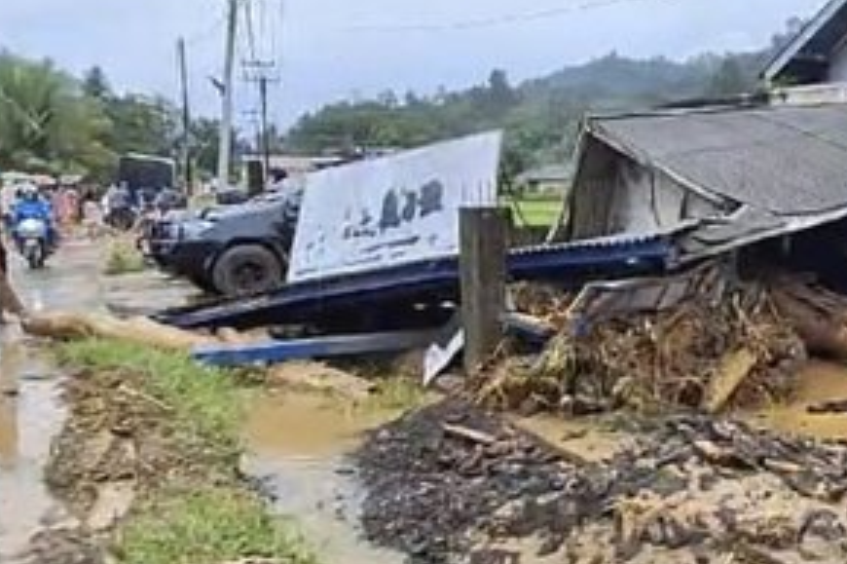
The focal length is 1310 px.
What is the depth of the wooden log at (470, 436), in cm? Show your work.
Edges: (442, 427), (497, 443)
Physical span ≈ 35.6 cm
Apparent span = √((497 - 442)² + (443 - 427)²) = 57 px
Distance from the camera = focal length · physical span / apparent span = 1310 · 35.6 / 57 = 818.2 cm
